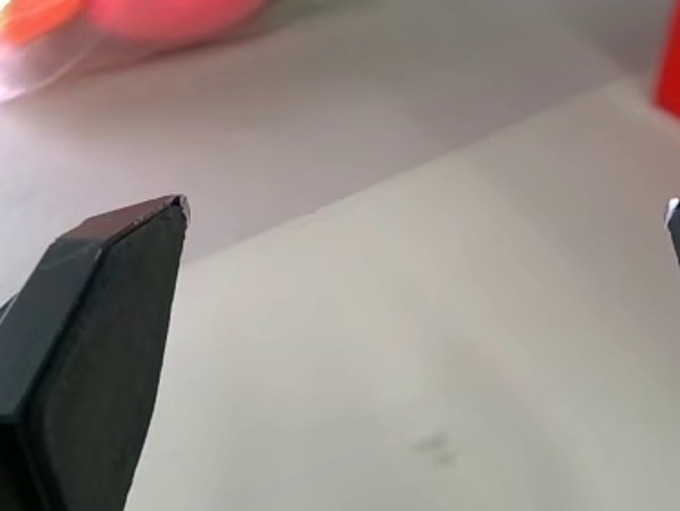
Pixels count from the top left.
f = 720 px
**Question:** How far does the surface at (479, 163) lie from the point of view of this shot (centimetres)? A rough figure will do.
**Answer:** About 30 cm.

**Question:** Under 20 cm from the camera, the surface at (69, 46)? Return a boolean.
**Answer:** False

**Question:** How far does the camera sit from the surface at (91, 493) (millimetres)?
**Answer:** It's roughly 74 mm from the lens.

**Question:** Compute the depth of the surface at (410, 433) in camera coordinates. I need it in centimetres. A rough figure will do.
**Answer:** About 21 cm.

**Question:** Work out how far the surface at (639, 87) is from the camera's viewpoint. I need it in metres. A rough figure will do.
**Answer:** The surface at (639, 87) sits about 0.34 m away.

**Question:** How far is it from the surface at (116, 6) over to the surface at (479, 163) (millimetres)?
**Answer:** My estimate is 186 mm.

